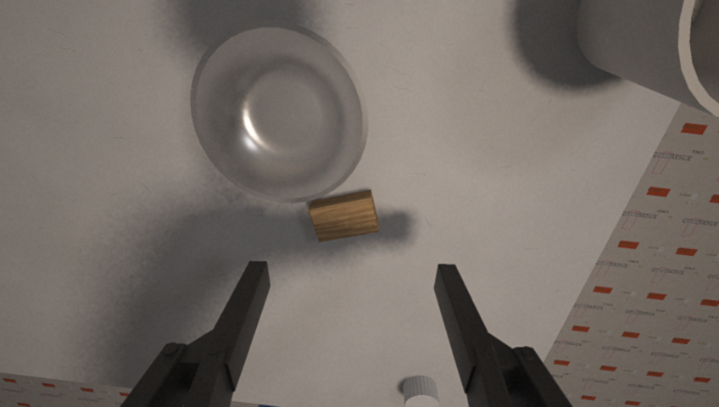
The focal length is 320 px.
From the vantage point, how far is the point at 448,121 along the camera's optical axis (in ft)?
0.610

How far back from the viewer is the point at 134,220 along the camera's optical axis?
0.228 meters

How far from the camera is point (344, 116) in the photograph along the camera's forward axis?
0.178 m

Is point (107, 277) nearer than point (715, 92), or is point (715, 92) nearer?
point (715, 92)

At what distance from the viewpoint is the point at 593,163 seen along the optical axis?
19.2cm

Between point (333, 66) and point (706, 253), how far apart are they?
1469 millimetres

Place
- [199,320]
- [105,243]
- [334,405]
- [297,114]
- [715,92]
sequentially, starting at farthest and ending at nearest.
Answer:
[334,405]
[199,320]
[105,243]
[297,114]
[715,92]

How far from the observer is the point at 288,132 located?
7.47 inches

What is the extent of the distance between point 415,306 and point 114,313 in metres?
0.252

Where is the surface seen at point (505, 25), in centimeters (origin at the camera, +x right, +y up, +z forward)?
(7.5, 9.1, 16.3)

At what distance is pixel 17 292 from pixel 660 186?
1380 mm

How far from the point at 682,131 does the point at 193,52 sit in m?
1.219

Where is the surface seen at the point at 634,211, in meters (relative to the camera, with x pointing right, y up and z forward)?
(0.859, -0.025, 0.995)

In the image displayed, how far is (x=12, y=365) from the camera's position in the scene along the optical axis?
308 mm

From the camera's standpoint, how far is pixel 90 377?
1.015 feet

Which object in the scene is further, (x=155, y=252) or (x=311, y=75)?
(x=155, y=252)

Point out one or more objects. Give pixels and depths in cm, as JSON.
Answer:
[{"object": "block", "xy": [344, 216], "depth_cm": 19.9}, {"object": "bowl", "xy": [279, 111], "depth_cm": 18.5}, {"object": "cap", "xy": [420, 392], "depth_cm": 26.8}]

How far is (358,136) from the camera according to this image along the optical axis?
170 millimetres
